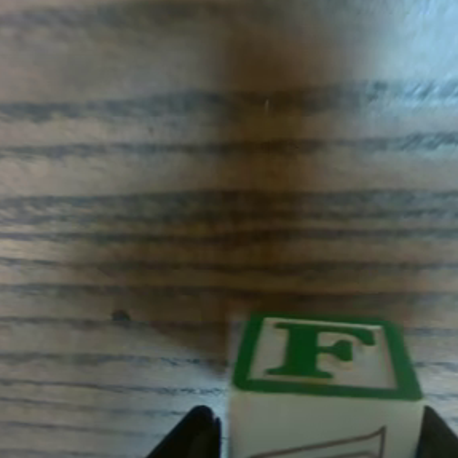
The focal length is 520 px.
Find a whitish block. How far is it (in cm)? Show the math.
Pixel: (324, 388)
Edge pixels: (230, 425), (418, 428)
Apparent size = √((418 - 230)² + (428 - 425)²) = 188 px
Real size ≈ 2.8 cm
Depth = focal length × real size / apparent size = 520 × 2.8 / 188 = 7.7 cm
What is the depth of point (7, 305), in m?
0.104
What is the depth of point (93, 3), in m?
0.088
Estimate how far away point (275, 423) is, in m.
0.075
